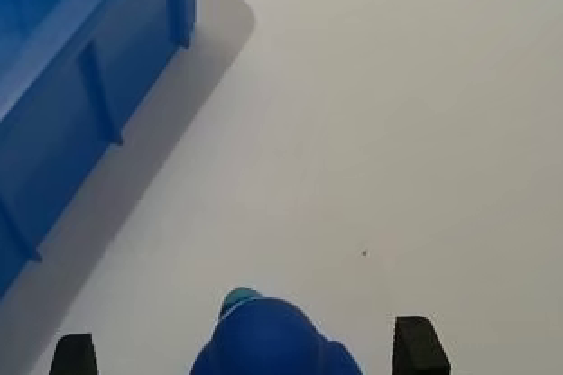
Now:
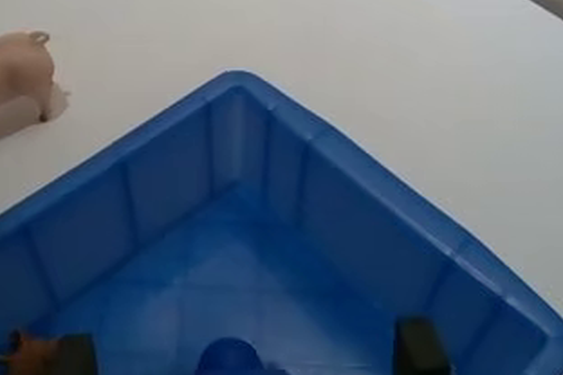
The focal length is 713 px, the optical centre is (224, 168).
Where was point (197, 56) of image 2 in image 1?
out of view
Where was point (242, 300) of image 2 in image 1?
out of view
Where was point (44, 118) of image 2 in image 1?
out of view
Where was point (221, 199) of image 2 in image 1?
out of view
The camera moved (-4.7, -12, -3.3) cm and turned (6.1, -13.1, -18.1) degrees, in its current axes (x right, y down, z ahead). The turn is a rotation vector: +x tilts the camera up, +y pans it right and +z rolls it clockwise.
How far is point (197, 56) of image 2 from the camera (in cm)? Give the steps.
Same point in image 1: out of view, so can't triangulate
Depth ~ 42.7 cm
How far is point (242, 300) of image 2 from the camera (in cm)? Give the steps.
Same point in image 1: out of view, so can't triangulate
Depth ~ 32.4 cm
